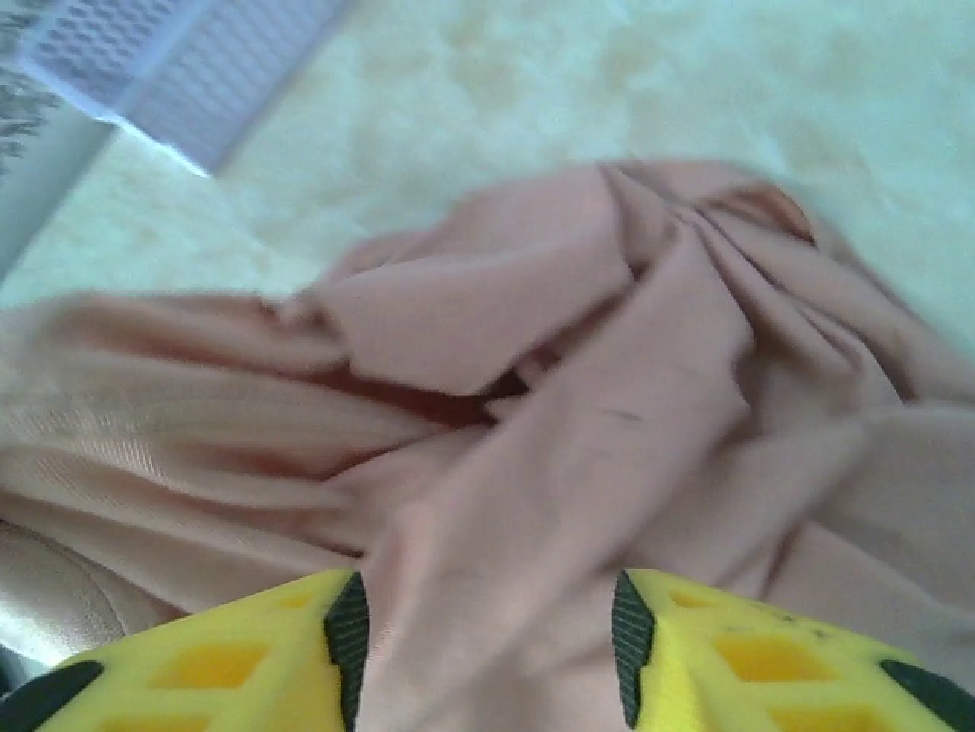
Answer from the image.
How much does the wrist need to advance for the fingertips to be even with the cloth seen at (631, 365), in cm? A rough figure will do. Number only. 13
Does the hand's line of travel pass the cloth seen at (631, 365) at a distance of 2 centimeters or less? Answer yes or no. no
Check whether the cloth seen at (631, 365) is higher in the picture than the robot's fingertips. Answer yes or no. yes
